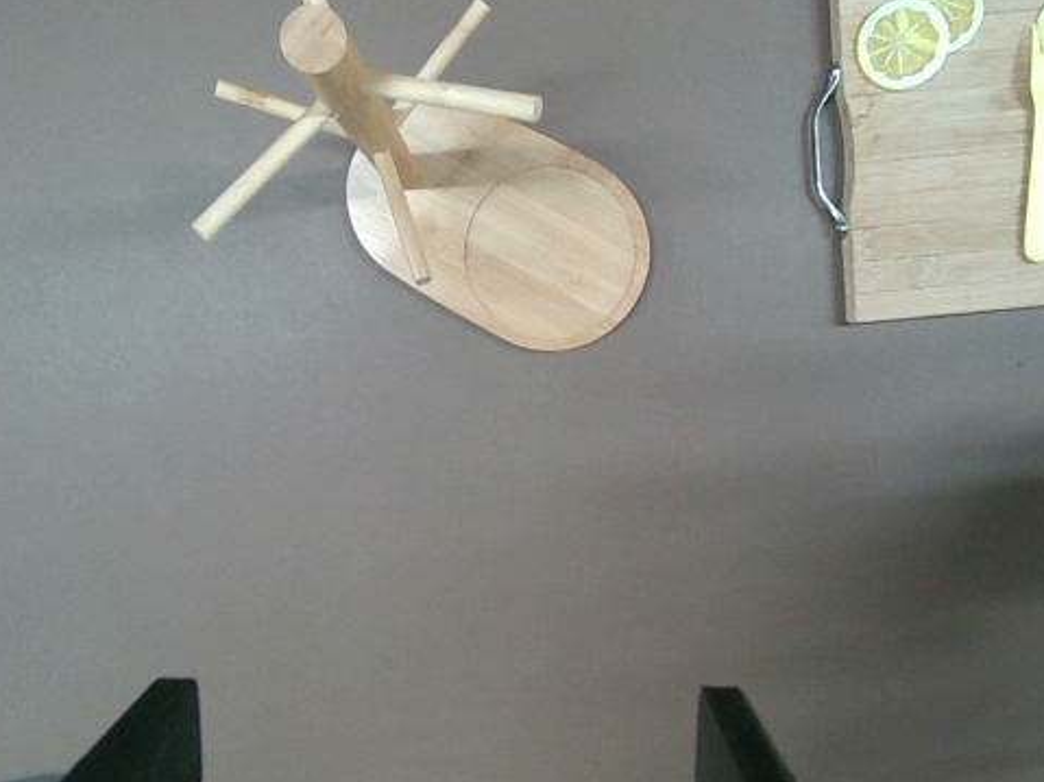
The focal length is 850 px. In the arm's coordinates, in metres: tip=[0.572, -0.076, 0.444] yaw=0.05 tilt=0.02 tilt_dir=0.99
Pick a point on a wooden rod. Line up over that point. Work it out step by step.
Wooden rod: pixel (382, 160)
Spot straight below the gripper: (484, 455)
Error right in the image ≈ -0.048 m
Error up in the image ≈ 0.179 m
Image right, in the arm's axes = (cos(yaw), sin(yaw)) = (cos(0.05), sin(0.05)) = (0.999, 0.050)
Image up, in the arm's axes = (-sin(yaw), cos(yaw)) = (-0.050, 0.999)
Move = error right × image right + error up × image up = -0.048 × (0.999, 0.050) + 0.179 × (-0.050, 0.999) = (-0.057, 0.176) m
Target = tip + move = (0.572, -0.076) + (-0.057, 0.176) = (0.515, 0.100) m
Distance to move = √((-0.057)² + 0.176²) = 0.185 m
Lined up before the move (within 0.02 m)? 0.185 ≥ 0.02, so no
